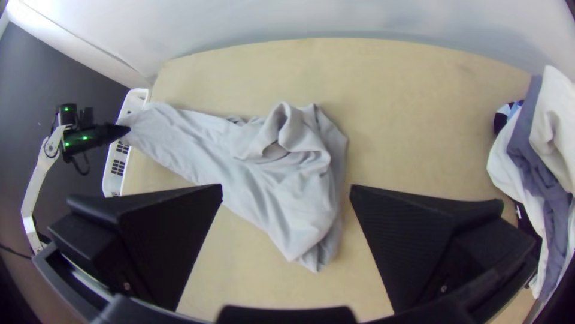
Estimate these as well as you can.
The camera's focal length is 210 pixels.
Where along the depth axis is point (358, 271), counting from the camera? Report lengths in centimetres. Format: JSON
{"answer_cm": 23.3}
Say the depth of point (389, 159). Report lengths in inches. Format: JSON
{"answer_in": 10.3}
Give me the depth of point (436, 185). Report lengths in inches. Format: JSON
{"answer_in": 8.7}
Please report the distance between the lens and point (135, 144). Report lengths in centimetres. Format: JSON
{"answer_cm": 44.5}
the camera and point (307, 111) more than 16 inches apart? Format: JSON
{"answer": false}
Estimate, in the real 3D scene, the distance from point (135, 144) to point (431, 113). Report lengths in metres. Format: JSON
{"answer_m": 0.658}
